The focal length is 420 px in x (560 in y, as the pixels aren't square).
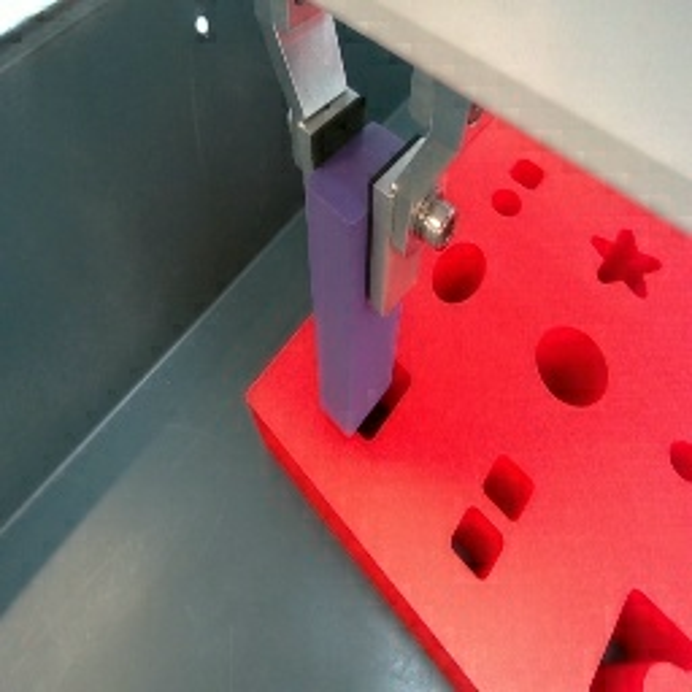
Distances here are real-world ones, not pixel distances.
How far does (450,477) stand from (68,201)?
0.717 feet

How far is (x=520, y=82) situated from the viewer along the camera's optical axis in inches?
2.63

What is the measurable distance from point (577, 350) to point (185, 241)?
0.24m

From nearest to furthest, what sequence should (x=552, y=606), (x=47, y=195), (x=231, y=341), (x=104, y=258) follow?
(x=552, y=606) < (x=47, y=195) < (x=104, y=258) < (x=231, y=341)

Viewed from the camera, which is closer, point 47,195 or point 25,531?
point 47,195

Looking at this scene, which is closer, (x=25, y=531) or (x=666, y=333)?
(x=666, y=333)

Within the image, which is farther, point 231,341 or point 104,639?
point 231,341

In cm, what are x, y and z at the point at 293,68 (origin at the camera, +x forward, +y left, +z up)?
(11.6, 1.2, 5.8)

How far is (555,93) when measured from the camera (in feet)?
0.21

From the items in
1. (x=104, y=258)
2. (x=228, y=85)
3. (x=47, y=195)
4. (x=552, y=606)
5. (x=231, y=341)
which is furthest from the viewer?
(x=231, y=341)

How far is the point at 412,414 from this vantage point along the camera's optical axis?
207 mm

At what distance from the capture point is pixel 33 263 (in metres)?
0.21

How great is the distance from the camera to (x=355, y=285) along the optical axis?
139 mm

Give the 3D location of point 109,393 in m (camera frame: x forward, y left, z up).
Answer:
(0.266, 0.145, -0.023)

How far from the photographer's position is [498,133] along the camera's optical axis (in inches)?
11.20

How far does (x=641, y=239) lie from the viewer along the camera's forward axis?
0.24 meters

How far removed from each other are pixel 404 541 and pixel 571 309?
0.13 m

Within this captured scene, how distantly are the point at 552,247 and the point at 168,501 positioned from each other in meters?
0.25

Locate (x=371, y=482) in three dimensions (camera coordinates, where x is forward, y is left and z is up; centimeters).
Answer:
(19.5, -1.5, -4.8)

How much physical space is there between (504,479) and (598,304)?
0.09 meters

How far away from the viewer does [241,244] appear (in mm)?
304

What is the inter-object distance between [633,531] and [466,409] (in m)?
0.08

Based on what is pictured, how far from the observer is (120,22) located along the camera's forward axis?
21.0 cm
